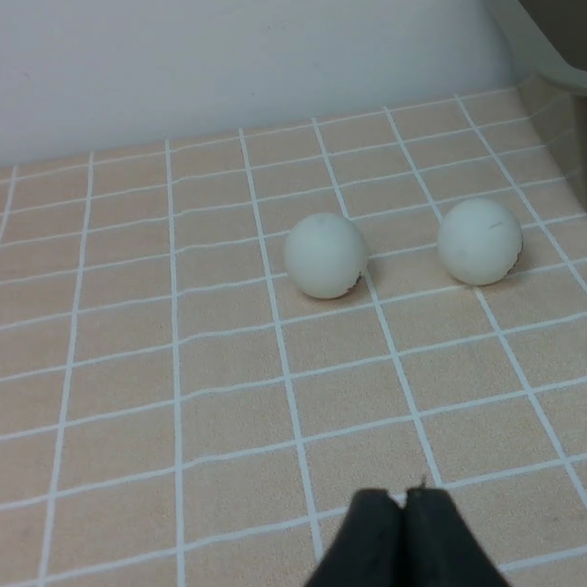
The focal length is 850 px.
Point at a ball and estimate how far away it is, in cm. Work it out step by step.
Location: (324, 243)
Endpoints: (296, 225), (355, 285)
Size in pixels = √((355 - 296)² + (285 - 225)²) = 84 px
Physical size ≈ 3.8 cm
Depth = focal length · physical size / size in pixels = 850 · 3.8 / 84 = 38.5 cm
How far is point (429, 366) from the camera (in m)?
0.36
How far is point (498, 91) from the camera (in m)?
0.56
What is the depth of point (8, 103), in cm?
52.5
